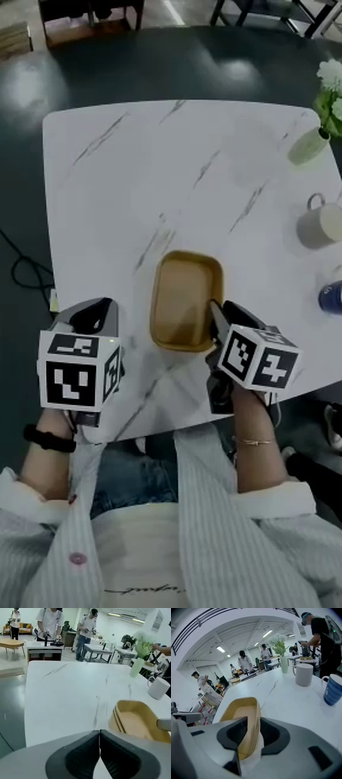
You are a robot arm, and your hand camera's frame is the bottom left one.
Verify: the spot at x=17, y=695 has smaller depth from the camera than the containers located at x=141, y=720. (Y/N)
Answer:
N
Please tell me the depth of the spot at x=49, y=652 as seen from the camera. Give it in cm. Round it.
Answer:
148 cm
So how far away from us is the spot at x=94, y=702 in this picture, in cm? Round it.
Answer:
30 cm
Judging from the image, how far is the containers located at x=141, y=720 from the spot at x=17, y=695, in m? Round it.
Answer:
1.55 m
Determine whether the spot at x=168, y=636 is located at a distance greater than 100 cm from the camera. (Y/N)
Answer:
Y
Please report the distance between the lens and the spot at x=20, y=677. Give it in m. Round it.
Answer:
1.57 m
